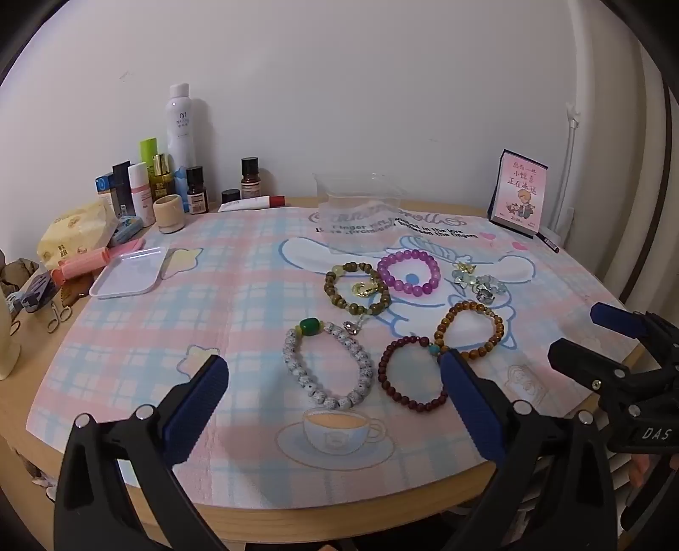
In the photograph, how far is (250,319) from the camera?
0.659 feet

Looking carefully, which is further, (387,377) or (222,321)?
(222,321)

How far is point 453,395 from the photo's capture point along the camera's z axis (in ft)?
0.294

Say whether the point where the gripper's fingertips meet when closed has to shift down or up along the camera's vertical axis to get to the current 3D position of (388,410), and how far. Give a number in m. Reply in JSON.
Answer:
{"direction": "down", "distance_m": 0.043}

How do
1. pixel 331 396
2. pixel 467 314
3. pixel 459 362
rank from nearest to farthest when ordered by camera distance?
pixel 459 362, pixel 331 396, pixel 467 314

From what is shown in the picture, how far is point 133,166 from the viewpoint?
29.8 cm

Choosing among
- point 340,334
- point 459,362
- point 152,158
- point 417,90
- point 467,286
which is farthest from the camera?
point 417,90

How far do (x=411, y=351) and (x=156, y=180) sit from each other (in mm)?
455

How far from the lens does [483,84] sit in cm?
38.4

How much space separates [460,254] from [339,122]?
1.070ft

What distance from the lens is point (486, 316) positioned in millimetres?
208

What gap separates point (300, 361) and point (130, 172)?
16.30 inches

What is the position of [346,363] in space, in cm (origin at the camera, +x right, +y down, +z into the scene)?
(0.8, 5.4, 17.3)

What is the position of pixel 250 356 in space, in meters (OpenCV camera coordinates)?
(-0.059, 0.050, 0.170)

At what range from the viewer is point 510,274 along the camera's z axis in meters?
0.292

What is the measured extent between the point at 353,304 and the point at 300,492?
0.150 metres

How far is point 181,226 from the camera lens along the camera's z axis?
336mm

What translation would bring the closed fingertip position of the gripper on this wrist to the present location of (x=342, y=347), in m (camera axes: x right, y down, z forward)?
(0.006, 0.011, 0.054)

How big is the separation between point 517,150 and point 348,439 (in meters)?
0.726

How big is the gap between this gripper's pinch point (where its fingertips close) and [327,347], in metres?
0.055

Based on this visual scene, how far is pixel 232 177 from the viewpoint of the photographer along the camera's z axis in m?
0.448

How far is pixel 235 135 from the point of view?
0.403 metres

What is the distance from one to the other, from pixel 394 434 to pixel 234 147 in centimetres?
50.0

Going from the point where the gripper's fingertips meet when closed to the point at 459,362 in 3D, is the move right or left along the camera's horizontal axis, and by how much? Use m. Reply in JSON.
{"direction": "right", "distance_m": 0.050}

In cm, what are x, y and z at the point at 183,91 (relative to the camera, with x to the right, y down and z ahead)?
(-25.4, -32.4, 29.1)
